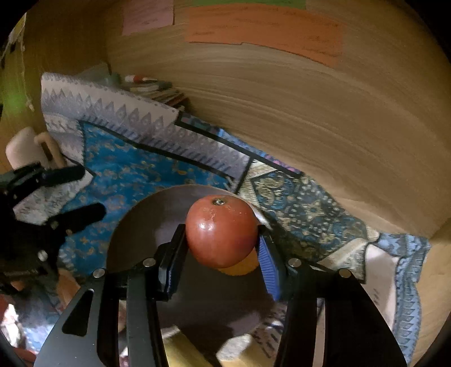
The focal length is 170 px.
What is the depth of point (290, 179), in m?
0.236
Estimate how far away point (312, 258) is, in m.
0.191
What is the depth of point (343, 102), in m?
0.145
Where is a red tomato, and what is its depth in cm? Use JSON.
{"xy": [221, 223], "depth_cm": 9.2}
